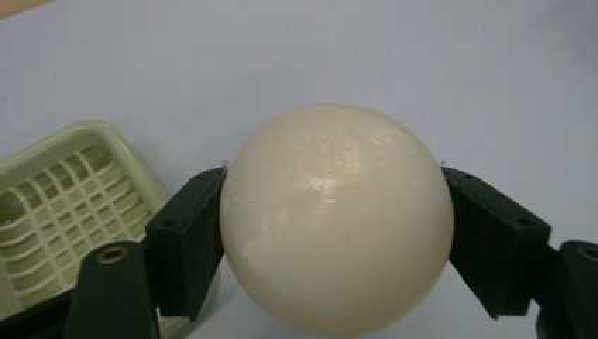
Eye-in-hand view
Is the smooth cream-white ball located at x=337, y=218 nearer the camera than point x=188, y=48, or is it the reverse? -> the smooth cream-white ball located at x=337, y=218
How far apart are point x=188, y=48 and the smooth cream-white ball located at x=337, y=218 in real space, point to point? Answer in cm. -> 22.2 centimeters
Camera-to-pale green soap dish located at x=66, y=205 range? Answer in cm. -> 16.7 centimeters
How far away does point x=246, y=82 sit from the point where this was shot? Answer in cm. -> 22.7 centimeters
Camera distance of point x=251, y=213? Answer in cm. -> 7.7 centimeters
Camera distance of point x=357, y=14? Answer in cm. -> 26.2 centimeters
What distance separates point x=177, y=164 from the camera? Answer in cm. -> 19.6 centimeters
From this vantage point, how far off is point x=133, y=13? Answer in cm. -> 25.9 centimeters
